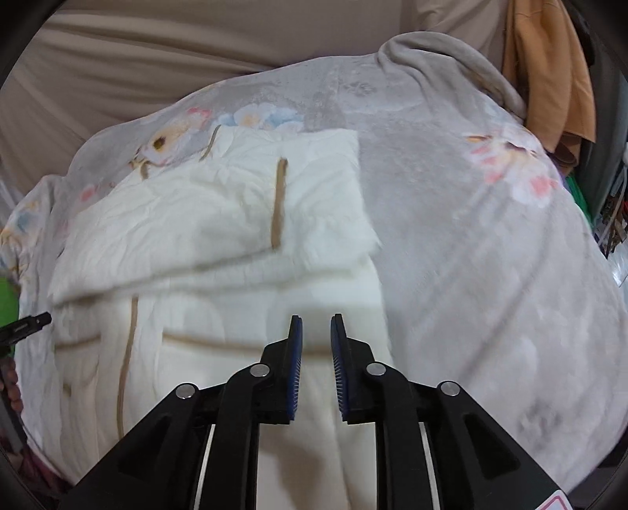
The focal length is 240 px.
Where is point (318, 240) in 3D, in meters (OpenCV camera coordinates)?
(0.003, -0.020, 0.209)

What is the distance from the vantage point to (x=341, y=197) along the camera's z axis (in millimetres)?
227

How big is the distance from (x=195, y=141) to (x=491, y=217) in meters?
0.48

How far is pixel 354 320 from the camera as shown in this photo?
0.18 m

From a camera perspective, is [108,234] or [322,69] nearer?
[108,234]

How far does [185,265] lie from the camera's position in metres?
0.21

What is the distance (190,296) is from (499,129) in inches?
21.48

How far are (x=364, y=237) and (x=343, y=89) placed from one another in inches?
13.78

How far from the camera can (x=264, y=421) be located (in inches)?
2.58

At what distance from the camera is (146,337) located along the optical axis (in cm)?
18.8

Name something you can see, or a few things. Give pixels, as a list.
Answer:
- orange cloth (550, 79)

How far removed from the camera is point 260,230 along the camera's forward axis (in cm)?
22.3

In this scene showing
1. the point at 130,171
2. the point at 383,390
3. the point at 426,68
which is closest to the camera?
the point at 383,390

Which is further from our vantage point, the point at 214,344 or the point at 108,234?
the point at 108,234

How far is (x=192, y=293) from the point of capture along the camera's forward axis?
19.9cm

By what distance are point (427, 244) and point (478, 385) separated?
0.15 m

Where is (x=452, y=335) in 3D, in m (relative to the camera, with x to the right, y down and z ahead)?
(0.119, 0.062, 0.181)

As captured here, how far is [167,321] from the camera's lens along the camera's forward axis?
190 mm
